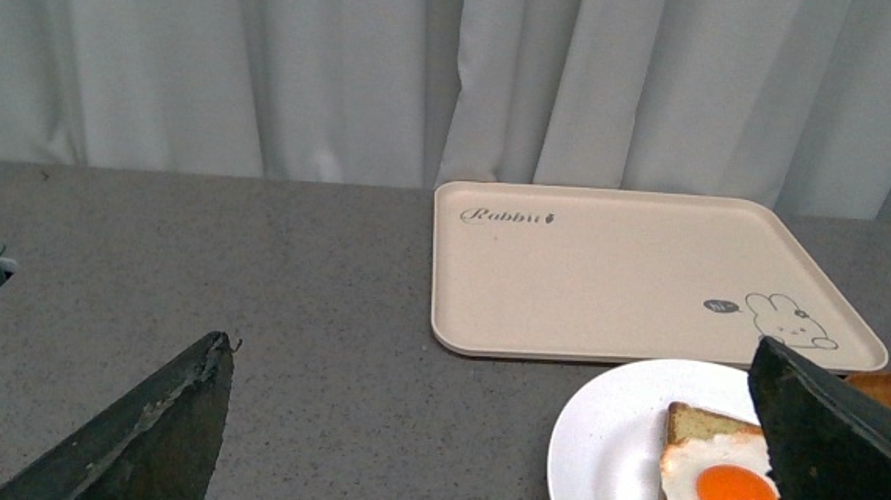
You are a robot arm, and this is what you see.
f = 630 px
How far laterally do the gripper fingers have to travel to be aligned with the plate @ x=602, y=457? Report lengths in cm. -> It's 10.3 cm right.
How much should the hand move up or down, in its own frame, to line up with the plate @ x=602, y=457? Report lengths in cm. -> I'd say 25.0 cm down.
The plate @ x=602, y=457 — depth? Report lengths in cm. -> 39.9 cm, roughly.
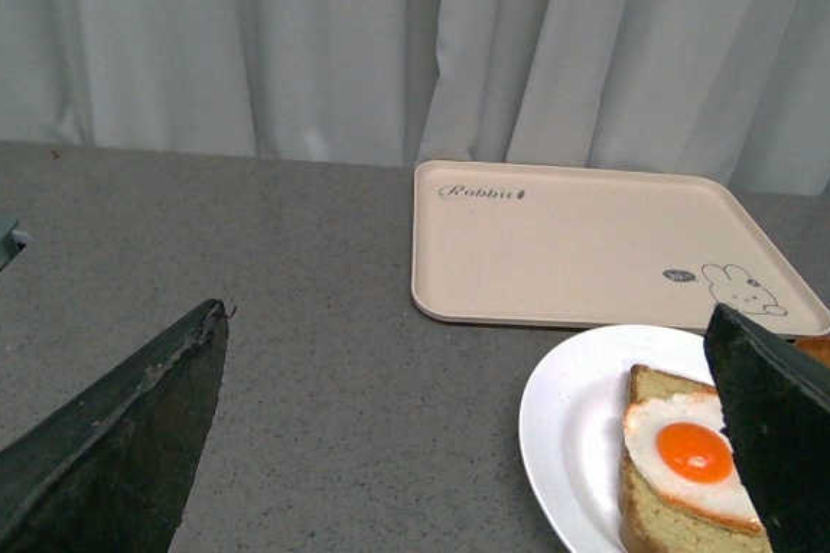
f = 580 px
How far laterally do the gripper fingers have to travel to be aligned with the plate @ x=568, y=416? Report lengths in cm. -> It's 10.2 cm right.
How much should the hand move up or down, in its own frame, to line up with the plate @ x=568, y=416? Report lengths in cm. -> I'd say 25.0 cm down.
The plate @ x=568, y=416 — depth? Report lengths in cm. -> 39.7 cm, roughly.
